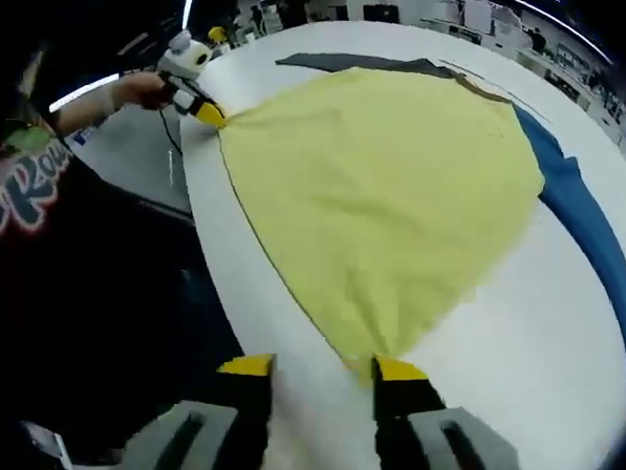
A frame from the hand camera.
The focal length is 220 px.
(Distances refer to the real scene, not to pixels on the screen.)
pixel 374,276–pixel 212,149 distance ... 27 centimetres
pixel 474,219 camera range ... 13 centimetres
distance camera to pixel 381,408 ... 6 centimetres
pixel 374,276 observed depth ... 14 centimetres
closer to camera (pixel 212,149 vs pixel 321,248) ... pixel 321,248
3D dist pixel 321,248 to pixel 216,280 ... 9 centimetres
